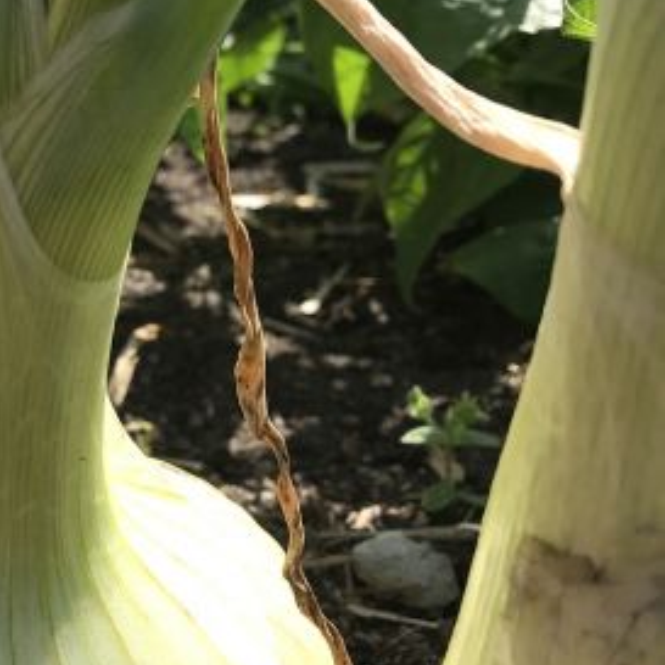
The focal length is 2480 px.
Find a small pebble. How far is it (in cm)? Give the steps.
Position in the image: (405, 573)
Edge pixels: (354, 549), (459, 595)
Apparent size = √((459 − 354)² + (595 − 549)²) = 115 px
Actual size ≈ 2.8 cm
Distance from the camera = focal length × actual size ÷ apparent size = 2480 × 2.8 ÷ 115 = 60.4 cm
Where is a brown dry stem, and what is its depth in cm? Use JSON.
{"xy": [259, 400], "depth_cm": 47.6}
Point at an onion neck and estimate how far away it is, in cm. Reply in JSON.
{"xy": [28, 381], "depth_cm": 44.6}
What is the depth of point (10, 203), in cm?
43.2
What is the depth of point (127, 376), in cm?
71.1
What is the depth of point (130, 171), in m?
0.431
